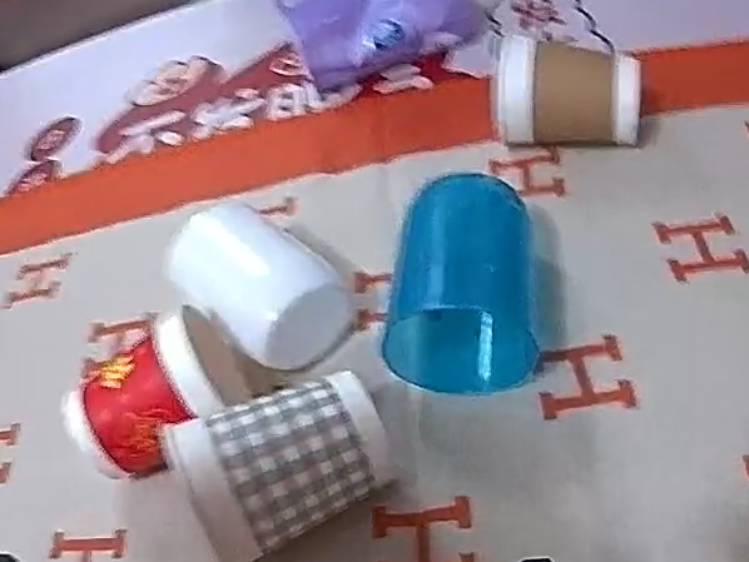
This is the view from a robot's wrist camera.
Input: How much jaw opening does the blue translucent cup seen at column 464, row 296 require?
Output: Approx. 6.7 centimetres
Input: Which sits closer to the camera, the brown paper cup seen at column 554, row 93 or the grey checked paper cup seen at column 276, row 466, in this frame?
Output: The grey checked paper cup
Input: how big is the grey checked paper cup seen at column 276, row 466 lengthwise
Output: Approx. 8.7 centimetres
